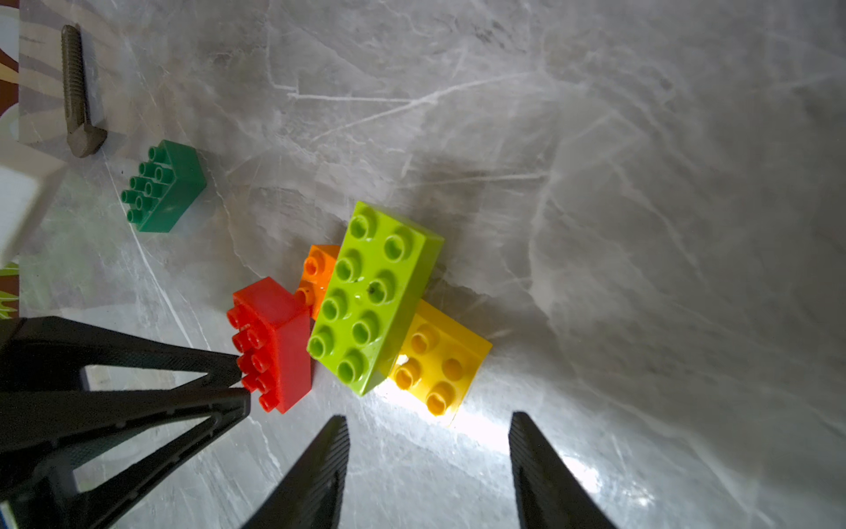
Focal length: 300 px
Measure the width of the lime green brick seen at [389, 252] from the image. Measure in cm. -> It's about 3.6 cm across.
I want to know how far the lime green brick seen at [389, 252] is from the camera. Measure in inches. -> I'd say 4.2 in.
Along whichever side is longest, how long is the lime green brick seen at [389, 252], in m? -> Maybe 0.063 m.
